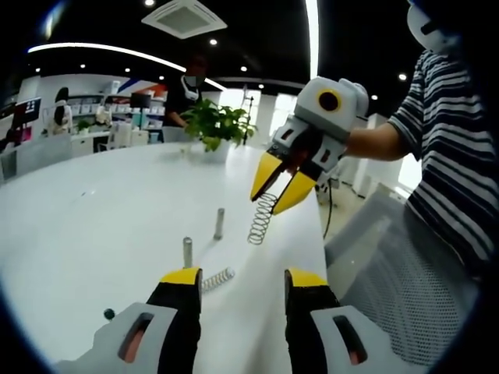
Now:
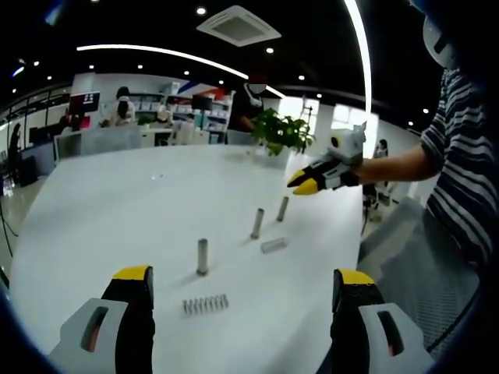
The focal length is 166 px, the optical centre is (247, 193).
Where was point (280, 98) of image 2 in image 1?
[220, 91]
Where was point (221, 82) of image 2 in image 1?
[161, 77]
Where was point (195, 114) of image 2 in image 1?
[134, 113]
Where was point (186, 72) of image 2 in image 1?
[127, 69]
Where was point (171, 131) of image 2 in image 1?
[109, 134]
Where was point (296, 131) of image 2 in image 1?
[235, 122]
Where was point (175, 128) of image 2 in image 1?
[112, 131]
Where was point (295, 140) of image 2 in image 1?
[234, 132]
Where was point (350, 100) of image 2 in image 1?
[293, 89]
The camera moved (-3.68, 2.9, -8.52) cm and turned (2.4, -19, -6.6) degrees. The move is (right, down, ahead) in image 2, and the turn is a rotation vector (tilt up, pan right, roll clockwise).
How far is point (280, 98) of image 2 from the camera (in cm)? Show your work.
Same point in image 1: (220, 91)
Lens distortion: too large to triangulate
Depth ≈ 508.3 cm
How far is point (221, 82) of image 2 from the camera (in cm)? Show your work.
Same point in image 1: (161, 77)
Lens distortion: too large to triangulate
Depth ≈ 464.2 cm
